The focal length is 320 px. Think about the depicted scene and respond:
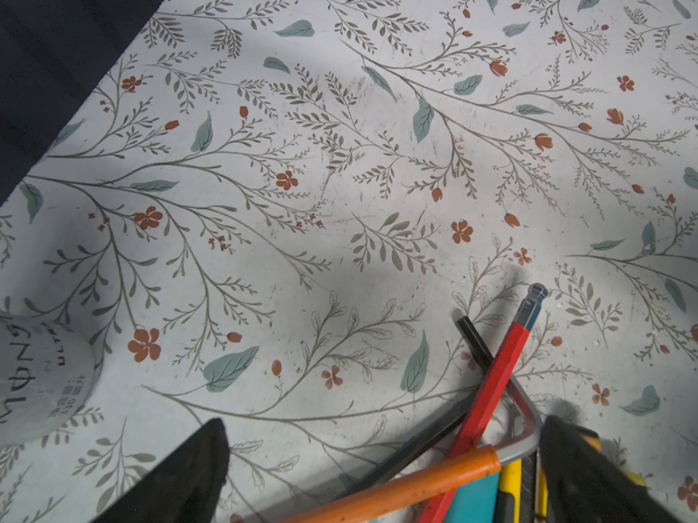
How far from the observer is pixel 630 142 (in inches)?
9.37

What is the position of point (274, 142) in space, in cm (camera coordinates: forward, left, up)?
(23.9, 5.3, 8.2)

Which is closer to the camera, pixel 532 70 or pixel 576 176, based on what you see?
pixel 576 176

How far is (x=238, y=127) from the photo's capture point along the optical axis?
24.3cm

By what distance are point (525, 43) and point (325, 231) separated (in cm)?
24.4

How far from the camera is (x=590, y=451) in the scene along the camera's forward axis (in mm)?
73

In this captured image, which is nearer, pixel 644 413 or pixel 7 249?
pixel 644 413

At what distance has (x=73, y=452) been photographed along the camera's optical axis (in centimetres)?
18.6

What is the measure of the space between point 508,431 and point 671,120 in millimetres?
285

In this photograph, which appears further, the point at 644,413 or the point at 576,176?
the point at 576,176

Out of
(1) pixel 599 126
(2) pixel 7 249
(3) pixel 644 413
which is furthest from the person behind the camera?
(1) pixel 599 126

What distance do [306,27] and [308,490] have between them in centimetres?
31.6

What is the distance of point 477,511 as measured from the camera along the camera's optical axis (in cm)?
16.5

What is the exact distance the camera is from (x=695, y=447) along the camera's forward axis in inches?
6.89

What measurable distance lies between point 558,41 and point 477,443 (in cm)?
32.3

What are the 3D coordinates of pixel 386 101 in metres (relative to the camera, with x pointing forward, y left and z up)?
(0.250, -0.031, 0.120)

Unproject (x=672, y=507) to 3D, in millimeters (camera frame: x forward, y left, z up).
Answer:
(167, -188, -134)

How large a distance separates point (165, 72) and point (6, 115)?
11.2cm

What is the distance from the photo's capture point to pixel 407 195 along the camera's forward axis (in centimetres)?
22.6

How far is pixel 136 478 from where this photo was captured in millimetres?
181

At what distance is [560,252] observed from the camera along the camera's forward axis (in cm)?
21.2

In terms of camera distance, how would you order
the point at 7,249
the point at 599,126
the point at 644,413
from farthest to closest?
1. the point at 599,126
2. the point at 7,249
3. the point at 644,413

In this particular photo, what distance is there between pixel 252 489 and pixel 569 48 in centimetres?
39.8
